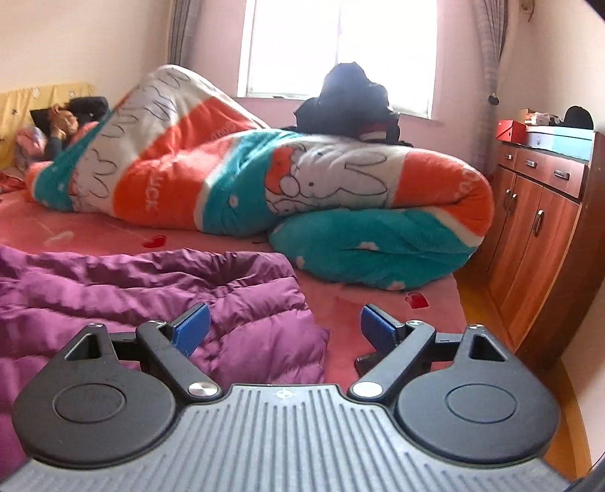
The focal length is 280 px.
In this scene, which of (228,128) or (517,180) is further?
(517,180)

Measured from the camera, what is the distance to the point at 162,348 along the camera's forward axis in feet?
0.242

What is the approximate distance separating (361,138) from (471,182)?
31.7 cm

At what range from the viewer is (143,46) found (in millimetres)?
1315

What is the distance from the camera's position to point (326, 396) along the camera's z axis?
58 millimetres

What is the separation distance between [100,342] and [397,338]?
0.343ft

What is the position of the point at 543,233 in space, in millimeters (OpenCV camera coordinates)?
(941, -84, 800)

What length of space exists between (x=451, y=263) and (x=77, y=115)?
1.601 m

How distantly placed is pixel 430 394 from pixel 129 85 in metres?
2.114

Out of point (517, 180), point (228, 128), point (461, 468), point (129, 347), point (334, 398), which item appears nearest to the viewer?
point (461, 468)

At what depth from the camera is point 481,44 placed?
42.63 inches

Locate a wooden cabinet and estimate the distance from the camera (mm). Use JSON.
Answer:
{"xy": [537, 227], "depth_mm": 849}

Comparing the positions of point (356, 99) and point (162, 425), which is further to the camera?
point (356, 99)

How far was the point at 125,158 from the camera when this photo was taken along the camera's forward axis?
56.9 centimetres

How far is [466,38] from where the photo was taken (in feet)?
3.653

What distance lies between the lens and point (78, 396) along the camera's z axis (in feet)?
0.145

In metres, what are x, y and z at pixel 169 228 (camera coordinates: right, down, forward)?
(-0.291, -0.058, 0.568)

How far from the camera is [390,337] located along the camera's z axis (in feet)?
0.344

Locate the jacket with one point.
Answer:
(151,295)
